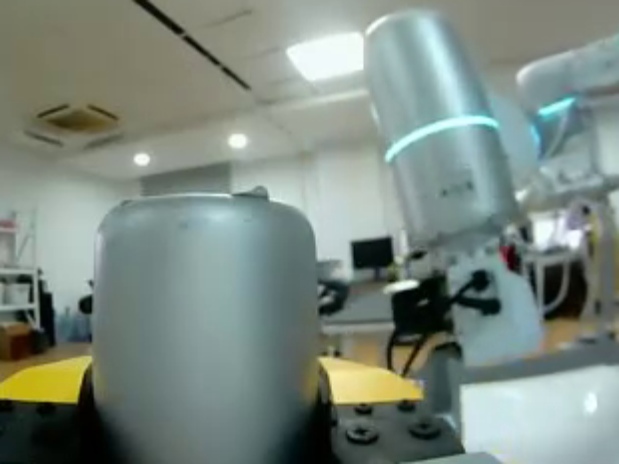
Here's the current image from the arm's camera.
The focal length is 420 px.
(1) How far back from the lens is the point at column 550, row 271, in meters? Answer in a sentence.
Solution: Seen from the camera, the point at column 550, row 271 lies at a depth of 4.383m.
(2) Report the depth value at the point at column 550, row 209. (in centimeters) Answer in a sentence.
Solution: The point at column 550, row 209 sits 161.7cm from the camera.
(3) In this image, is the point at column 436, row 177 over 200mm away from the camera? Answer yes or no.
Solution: Yes
